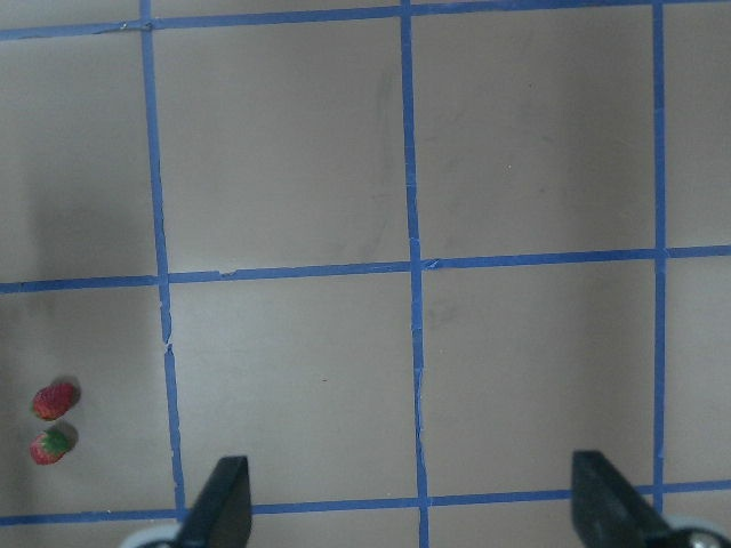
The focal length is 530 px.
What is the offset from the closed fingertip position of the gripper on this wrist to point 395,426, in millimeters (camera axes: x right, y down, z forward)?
(16, 91, 364)

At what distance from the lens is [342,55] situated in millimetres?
490

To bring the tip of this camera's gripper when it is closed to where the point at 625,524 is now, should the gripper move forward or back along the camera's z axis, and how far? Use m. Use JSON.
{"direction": "back", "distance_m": 0.046}

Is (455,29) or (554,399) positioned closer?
(455,29)

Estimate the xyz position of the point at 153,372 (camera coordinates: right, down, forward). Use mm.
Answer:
(-208, 94, 517)

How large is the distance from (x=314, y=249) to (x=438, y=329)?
0.142m

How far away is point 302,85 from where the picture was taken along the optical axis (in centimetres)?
49.2

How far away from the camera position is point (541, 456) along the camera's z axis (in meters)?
0.528

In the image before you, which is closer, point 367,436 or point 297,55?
point 297,55

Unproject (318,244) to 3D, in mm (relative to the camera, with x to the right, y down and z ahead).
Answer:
(-47, -30, 507)

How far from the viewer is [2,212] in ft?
1.646

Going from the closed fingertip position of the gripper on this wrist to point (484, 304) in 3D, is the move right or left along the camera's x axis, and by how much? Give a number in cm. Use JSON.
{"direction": "right", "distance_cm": 10.2}

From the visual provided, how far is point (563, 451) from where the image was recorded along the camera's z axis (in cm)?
52.8

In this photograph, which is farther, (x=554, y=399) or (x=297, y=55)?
(x=554, y=399)

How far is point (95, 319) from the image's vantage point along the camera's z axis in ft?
1.677

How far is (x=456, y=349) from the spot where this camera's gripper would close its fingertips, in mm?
365

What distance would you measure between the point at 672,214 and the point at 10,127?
2.069 feet

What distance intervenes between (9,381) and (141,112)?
0.961 feet

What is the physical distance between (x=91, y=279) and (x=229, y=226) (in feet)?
0.465

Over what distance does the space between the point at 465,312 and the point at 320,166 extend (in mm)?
197

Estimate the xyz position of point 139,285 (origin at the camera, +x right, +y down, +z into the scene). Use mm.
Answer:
(-218, 10, 509)

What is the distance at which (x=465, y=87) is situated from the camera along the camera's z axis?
0.494 meters

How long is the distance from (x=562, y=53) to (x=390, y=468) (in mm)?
431

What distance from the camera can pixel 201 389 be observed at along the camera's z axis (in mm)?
519

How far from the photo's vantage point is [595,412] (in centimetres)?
52.4
